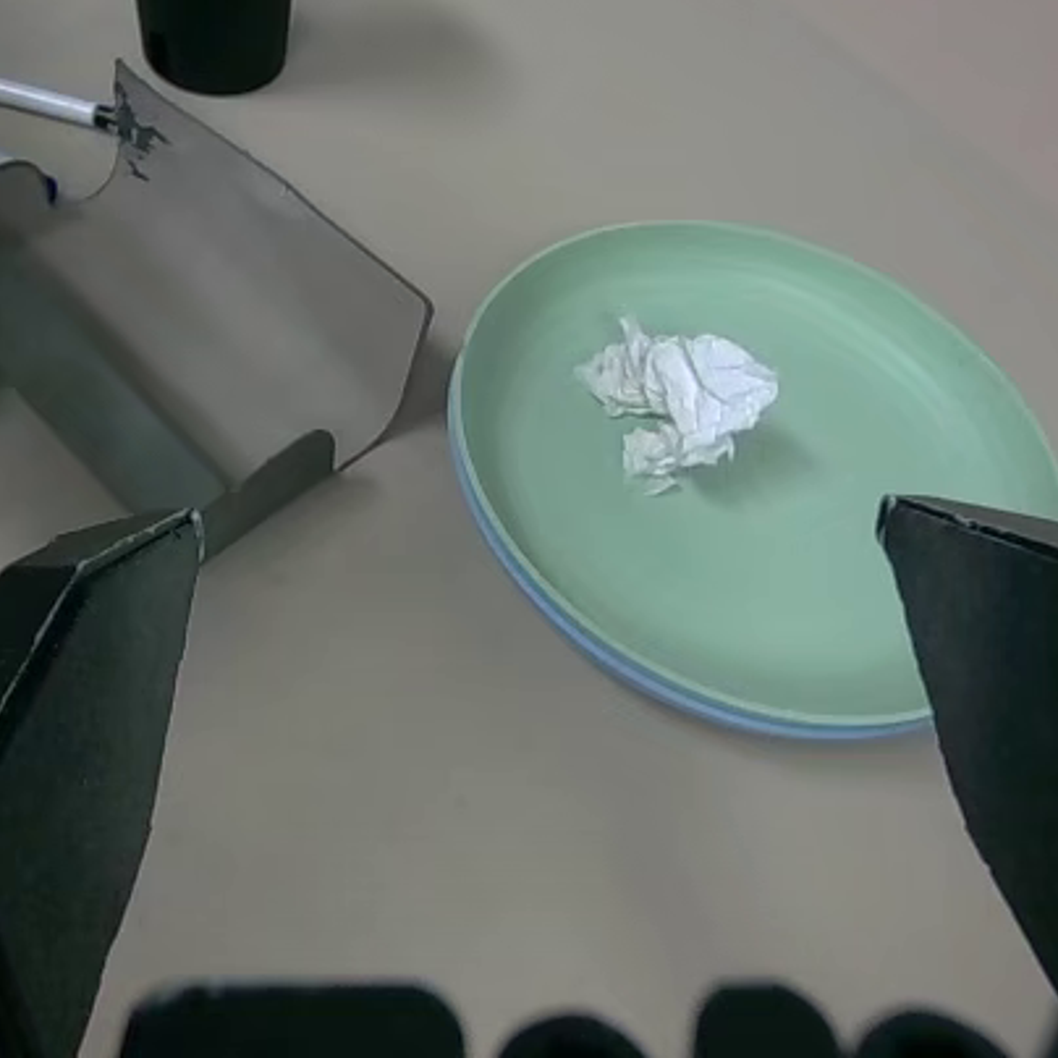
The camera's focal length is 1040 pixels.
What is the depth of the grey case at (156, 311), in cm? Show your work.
True span ≈ 10.8 cm
Opposite edges: (46, 420), (287, 184)
Span in pixels = √((287 − 46)² + (420 − 184)²) = 337 px
Depth = focal length × true span ÷ span in pixels = 1040 × 10.8 ÷ 337 = 33.3 cm
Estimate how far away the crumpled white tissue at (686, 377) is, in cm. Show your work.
True span ≈ 4.4 cm
Opposite edges: (622, 446), (723, 339)
Span in pixels = √((723 − 622)² + (446 − 339)²) = 147 px
Depth = focal length × true span ÷ span in pixels = 1040 × 4.4 ÷ 147 = 31.1 cm
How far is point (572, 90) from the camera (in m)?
0.46
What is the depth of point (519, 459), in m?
0.32
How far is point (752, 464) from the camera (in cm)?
33.2
